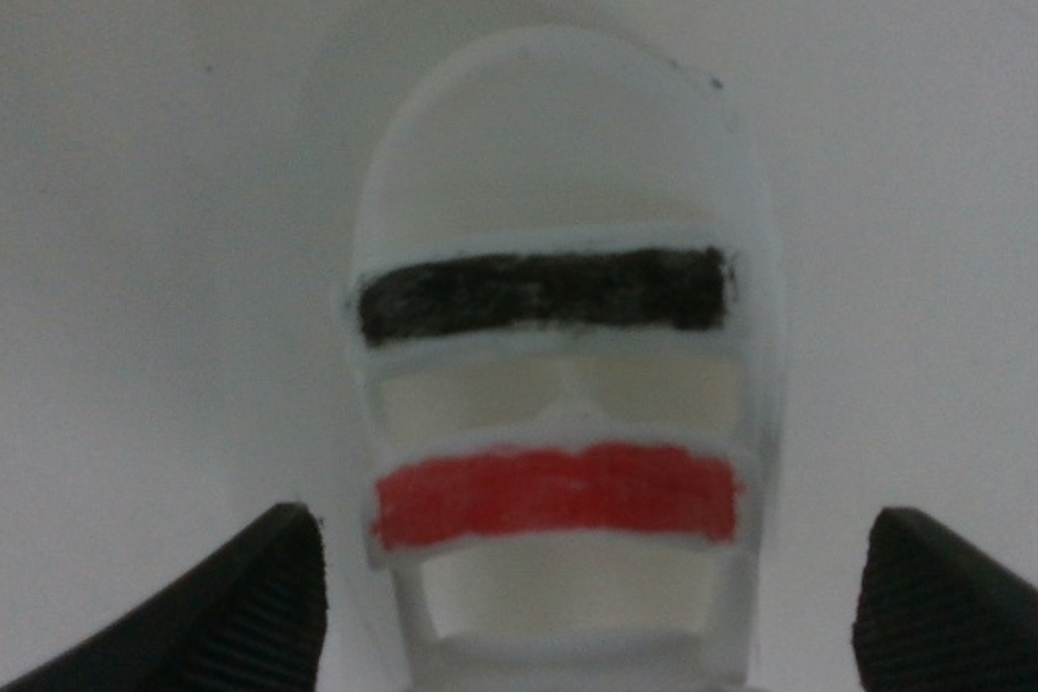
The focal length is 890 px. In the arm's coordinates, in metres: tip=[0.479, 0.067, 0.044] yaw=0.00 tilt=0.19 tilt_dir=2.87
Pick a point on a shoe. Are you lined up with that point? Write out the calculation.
Shoe: pixel (551, 375)
Where the gripper would land: (591, 572)
Offset right in the image ≈ -0.006 m
Offset up in the image ≈ 0.024 m
Image right, in the arm's axes = (cos(yaw), sin(yaw)) = (cos(0.00), sin(0.00)) = (1.000, 0.000)
Image up, in the arm's axes = (-sin(yaw), cos(yaw)) = (0.000, 1.000)
Move = offset right × image right + offset up × image up = -0.006 × (1.000, 0.000) + 0.024 × (0.000, 1.000) = (-0.006, 0.024) m
New position = tip + move = (0.479, 0.067) + (-0.006, 0.024) = (0.473, 0.091) m
Length of the move = √((-0.006)² + 0.024²) = 0.025 m
Lined up (within 0.02 m)? 0.025 ≥ 0.02, so no
